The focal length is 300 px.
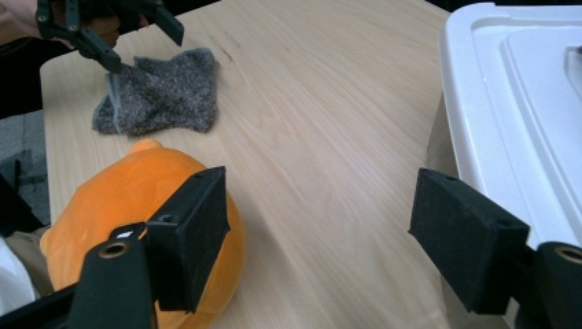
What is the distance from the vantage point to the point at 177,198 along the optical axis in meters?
0.08

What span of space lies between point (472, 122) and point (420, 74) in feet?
0.85

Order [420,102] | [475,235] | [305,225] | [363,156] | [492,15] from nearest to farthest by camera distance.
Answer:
[475,235]
[492,15]
[305,225]
[363,156]
[420,102]

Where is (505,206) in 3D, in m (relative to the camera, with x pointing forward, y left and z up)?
(0.126, -0.092, -0.017)

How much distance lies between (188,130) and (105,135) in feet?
0.36

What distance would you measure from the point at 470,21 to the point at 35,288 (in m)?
0.49

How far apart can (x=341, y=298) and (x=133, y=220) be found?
16.1 cm

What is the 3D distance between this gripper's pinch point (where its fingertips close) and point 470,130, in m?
0.10

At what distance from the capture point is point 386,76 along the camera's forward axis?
38.8 centimetres

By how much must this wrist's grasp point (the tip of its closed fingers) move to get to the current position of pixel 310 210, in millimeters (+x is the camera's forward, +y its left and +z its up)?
(169, -10, -34)

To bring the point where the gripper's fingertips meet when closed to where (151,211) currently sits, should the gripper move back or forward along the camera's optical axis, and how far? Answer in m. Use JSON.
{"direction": "forward", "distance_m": 0.060}

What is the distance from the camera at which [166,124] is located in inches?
14.06

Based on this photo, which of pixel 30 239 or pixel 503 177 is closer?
pixel 503 177

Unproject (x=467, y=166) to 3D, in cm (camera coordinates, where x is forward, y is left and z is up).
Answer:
(14.4, -8.6, 0.0)

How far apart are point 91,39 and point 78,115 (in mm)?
170

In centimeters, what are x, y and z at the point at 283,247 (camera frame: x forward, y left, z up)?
(26.1, 0.6, -7.2)

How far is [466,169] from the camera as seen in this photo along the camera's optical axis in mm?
145

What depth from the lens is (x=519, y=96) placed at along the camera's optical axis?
0.17 meters

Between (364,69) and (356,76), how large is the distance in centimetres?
1.9

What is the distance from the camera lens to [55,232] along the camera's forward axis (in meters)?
0.20

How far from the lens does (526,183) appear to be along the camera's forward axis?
0.14m

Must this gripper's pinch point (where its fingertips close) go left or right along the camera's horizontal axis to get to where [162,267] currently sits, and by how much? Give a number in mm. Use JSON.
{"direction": "left", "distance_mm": 38}

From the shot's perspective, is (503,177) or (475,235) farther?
(503,177)

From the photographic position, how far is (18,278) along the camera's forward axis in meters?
0.33

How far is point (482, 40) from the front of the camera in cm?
20.3

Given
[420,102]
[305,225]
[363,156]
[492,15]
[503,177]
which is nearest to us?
[503,177]
